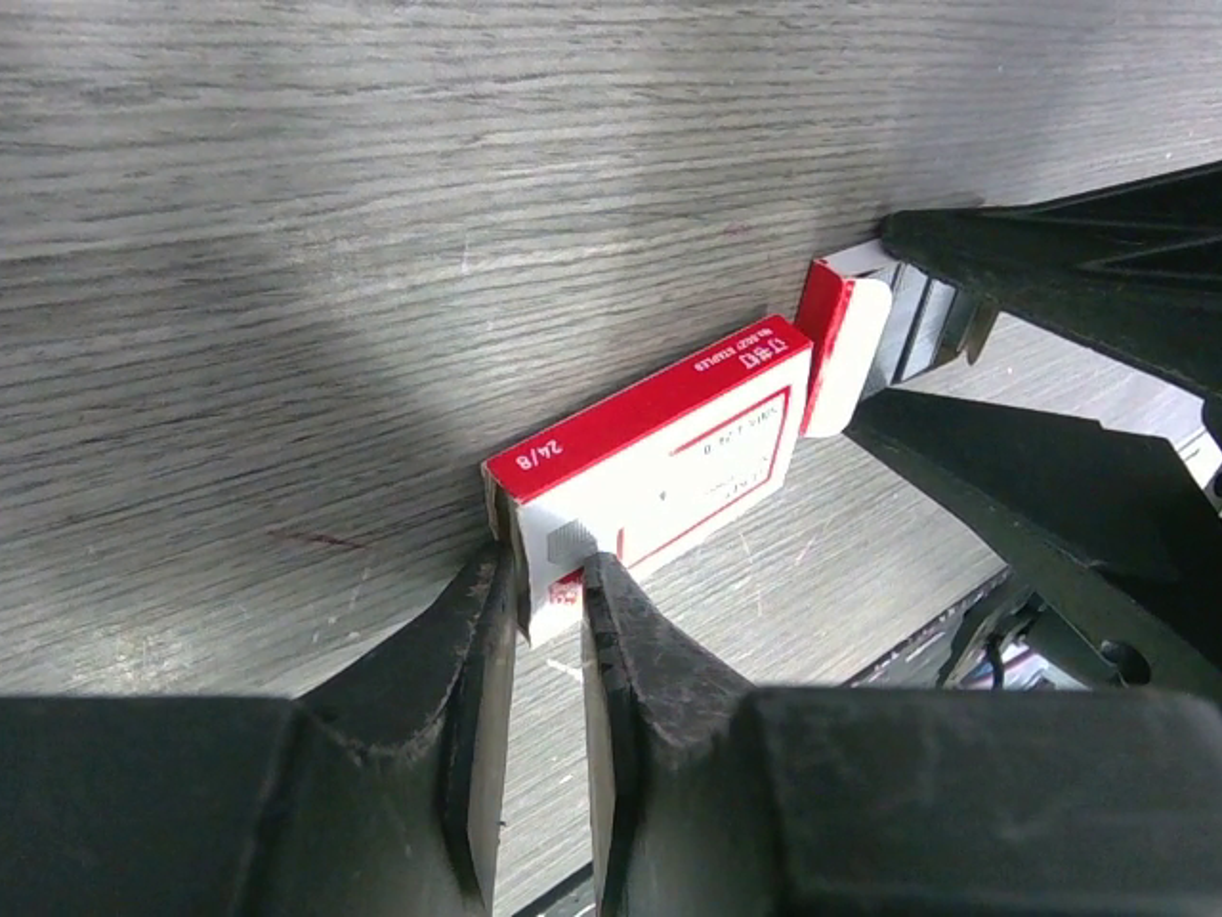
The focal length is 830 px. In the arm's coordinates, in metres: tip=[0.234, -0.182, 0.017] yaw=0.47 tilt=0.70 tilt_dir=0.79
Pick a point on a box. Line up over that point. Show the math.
Box: pixel (665, 459)
Spot straight below the gripper: (541, 562)
Offset right in the image: about 0.023 m
Offset up in the image: about 0.016 m
Image right, in the arm's axes = (cos(yaw), sin(yaw)) = (cos(0.47), sin(0.47)) = (0.892, 0.453)
Image up, in the arm's axes = (-sin(yaw), cos(yaw)) = (-0.453, 0.892)
Move = offset right * image right + offset up * image up = 0.023 * (0.892, 0.453) + 0.016 * (-0.453, 0.892) = (0.013, 0.025) m
New position = tip + move = (0.234, -0.182) + (0.013, 0.025) = (0.247, -0.157) m
Distance to move = sqrt(0.013^2 + 0.025^2) = 0.028 m
Lined up already (within 0.02 m)? 0.028 >= 0.02, so no
